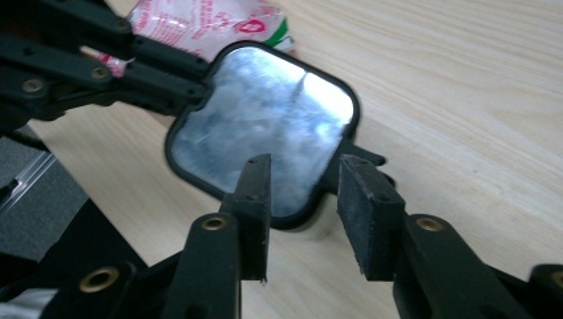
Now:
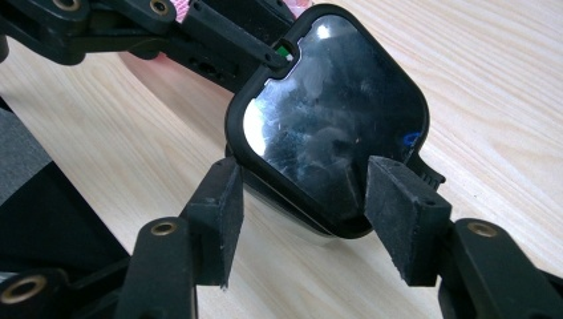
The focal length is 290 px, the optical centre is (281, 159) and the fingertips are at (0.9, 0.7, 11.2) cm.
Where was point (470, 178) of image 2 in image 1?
[468, 153]
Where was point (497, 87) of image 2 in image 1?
[492, 49]
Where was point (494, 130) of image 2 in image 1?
[493, 97]
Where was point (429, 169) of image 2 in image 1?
[367, 153]
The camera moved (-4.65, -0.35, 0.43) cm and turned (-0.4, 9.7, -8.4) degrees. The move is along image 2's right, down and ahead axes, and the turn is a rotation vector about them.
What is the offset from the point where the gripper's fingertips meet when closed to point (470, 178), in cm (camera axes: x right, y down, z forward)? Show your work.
In image 1: (468, 153)
Lens distortion: small
With the camera's turn undone = (468, 153) rotated by (0.4, -9.7, 8.4) degrees = (404, 173)
Parallax in x = 404 - 470 = -66 px
Pixels from centre = 404 - 281 = 123 px
Depth = (focal length * move right - pixels from centre * move ahead) / parallax = (290 * (-4.65) - 123 * 0.43) / (-66) = (-1348.5 - 52.89) / (-66) = -1401.39 / (-66) = 21.2 cm
Right of the camera ~ 14.0 cm
Down from the camera ~ 1.4 cm
From the fingertips = (right, down, depth) - fingertips = (14.0, 1.4, 21.2) - (0.9, 0.7, 11.2) = (13.1, 0.7, 10.0) cm
Between the fingers? no
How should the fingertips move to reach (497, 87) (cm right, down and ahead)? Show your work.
In image 1: (492, 49)
Lens distortion: small
With the camera's turn undone = (492, 49) rotated by (0.4, -9.7, 8.4) degrees = (437, 83)
Parallax in x = 437 - 497 = -60 px
Pixels from centre = 437 - 281 = 156 px
Depth = (focal length * move right - pixels from centre * move ahead) / parallax = (290 * (-4.65) - 156 * 0.43) / (-60) = (-1348.5 - 67.08) / (-60) = -1415.58 / (-60) = 23.6 cm
Right of the camera ~ 17.8 cm
Down from the camera ~ -6.0 cm
From the fingertips = (right, down, depth) - fingertips = (17.8, -6.0, 23.6) - (0.9, 0.7, 11.2) = (16.9, -6.7, 12.4) cm
Between the fingers? no
